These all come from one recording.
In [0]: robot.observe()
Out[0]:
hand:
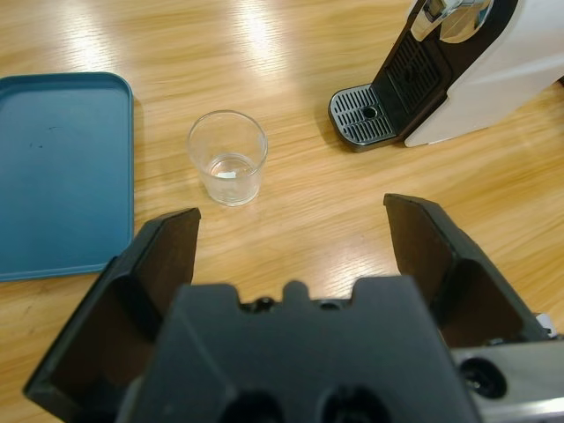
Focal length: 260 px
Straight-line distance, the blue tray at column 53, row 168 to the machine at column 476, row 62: 43 centimetres.
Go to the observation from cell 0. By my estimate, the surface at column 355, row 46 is 40 centimetres from the camera.
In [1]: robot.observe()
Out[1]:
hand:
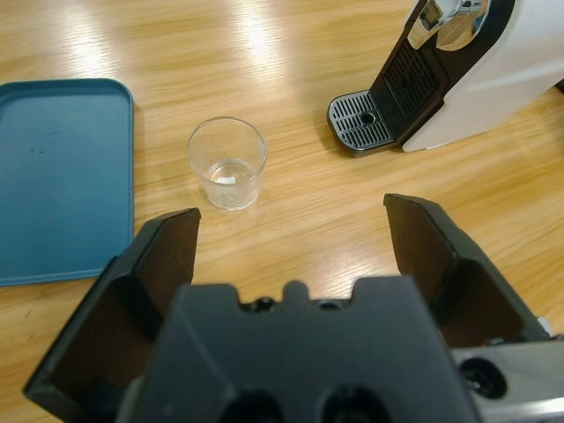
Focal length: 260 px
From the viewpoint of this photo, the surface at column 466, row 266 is 8 centimetres away.
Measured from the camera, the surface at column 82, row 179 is 29 centimetres away.
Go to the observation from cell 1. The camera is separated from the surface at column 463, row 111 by 30 centimetres.
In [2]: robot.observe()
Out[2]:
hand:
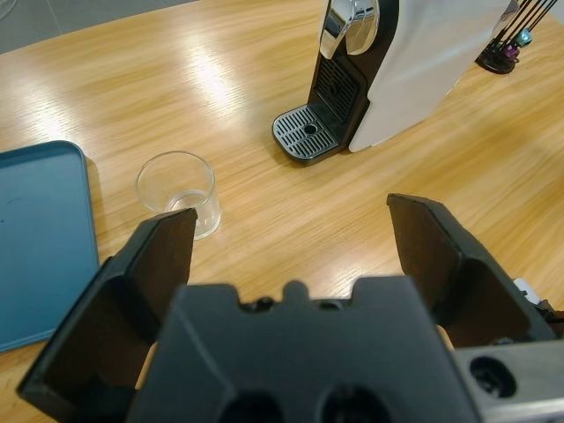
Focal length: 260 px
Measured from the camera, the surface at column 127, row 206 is 32 centimetres away.
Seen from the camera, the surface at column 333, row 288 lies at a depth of 32 centimetres.
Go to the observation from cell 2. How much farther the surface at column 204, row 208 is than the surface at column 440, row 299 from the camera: 18 centimetres.
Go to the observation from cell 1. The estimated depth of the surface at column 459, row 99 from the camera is 27 centimetres.
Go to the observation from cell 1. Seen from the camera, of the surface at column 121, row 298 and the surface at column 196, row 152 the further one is the surface at column 196, row 152.
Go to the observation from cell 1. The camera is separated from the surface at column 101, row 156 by 30 centimetres.
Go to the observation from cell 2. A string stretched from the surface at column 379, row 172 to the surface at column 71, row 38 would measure 54 centimetres.
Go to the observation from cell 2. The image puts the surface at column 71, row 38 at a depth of 41 centimetres.
